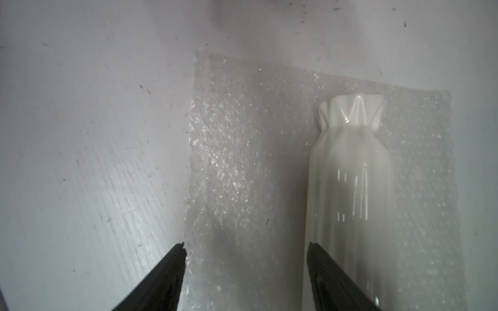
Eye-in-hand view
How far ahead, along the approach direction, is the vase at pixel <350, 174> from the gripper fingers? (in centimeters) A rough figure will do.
5 centimeters
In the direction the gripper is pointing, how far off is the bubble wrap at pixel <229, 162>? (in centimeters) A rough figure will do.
7 centimeters
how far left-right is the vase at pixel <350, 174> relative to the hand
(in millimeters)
Right: 75 millimeters
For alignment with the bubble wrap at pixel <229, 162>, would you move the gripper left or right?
Left
